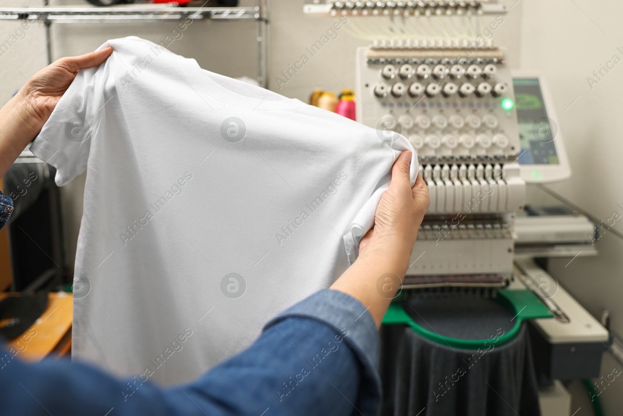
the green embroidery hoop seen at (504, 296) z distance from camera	127.7 cm
